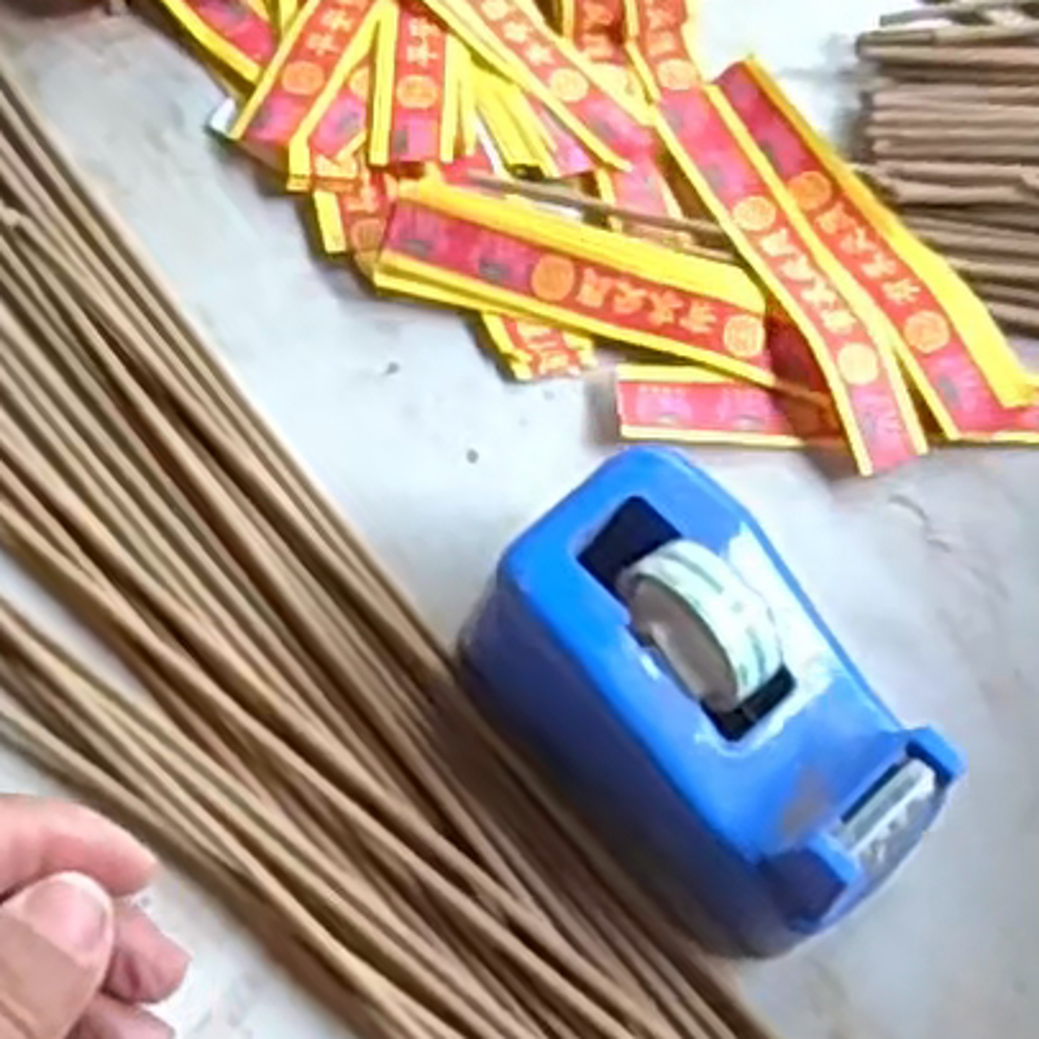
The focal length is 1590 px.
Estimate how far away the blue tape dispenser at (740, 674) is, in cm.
33.8
